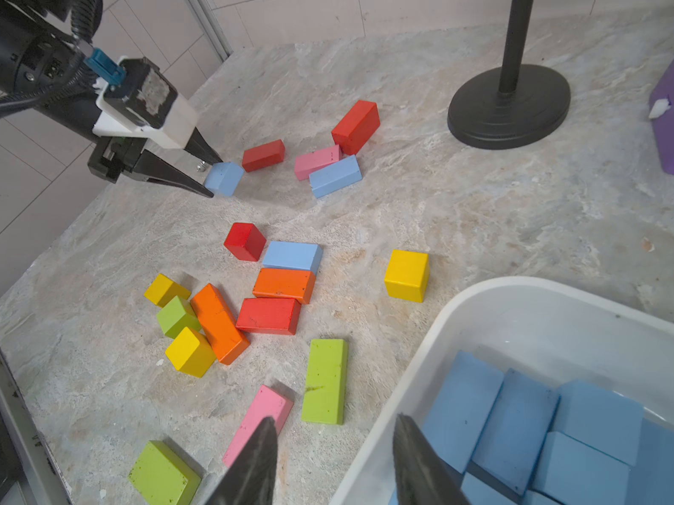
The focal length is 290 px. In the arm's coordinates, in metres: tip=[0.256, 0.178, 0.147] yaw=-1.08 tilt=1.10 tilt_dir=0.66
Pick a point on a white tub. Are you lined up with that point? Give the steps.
White tub: at (512, 287)
Spot straight below the gripper: (379, 447)
Gap right in the picture ≈ 0.087 m
Gap up in the picture ≈ 0.076 m
Picture right, in the arm's axes = (cos(yaw), sin(yaw)) = (cos(-1.08), sin(-1.08)) = (0.471, -0.882)
Picture up, in the arm's axes = (-sin(yaw), cos(yaw)) = (0.882, 0.471)
Move = gap right × picture right + gap up × picture up = 0.087 × (0.471, -0.882) + 0.076 × (0.882, 0.471) = (0.108, -0.041) m
New position = tip + move = (0.256, 0.178) + (0.108, -0.041) = (0.364, 0.137) m
Distance to move = √(0.108² + (-0.041)²) = 0.116 m
Lined up (within 0.02 m)? 0.116 ≥ 0.02, so no
